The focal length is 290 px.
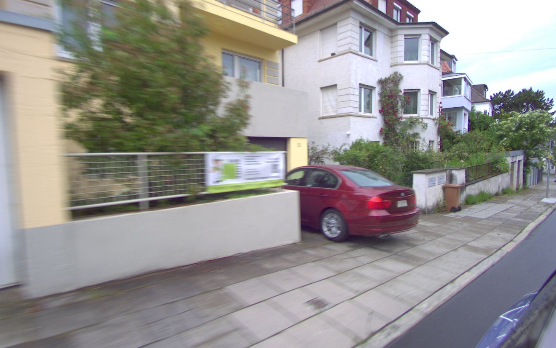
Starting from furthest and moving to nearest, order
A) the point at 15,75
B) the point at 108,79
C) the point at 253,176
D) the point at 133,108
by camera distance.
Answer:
the point at 253,176 → the point at 133,108 → the point at 108,79 → the point at 15,75

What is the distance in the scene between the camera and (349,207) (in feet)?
17.4

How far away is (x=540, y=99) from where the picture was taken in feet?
148

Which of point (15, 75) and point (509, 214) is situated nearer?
point (15, 75)

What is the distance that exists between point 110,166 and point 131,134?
1.62 ft

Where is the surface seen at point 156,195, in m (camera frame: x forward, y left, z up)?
(3.87, 1.61, -0.28)

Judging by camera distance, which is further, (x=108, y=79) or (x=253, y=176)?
(x=253, y=176)

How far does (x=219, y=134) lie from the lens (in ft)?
15.9

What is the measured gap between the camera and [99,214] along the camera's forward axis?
387 cm

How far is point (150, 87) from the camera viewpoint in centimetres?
395

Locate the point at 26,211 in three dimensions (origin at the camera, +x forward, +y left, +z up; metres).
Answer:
(2.84, 2.47, -0.35)

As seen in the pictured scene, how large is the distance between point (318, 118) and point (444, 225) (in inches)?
392

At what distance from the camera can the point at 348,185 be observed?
5429 mm

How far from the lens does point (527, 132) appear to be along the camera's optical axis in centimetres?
2191

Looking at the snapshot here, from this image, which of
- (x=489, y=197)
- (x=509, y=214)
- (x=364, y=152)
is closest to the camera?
(x=509, y=214)

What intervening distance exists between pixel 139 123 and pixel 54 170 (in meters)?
1.17

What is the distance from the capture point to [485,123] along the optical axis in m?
33.8

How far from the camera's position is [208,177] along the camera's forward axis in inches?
172

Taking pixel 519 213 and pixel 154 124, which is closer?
pixel 154 124

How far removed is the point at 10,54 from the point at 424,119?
60.4ft

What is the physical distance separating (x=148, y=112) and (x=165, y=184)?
98 cm

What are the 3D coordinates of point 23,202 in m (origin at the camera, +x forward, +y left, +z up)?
(2.83, 2.49, -0.27)

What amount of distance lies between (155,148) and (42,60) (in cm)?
143
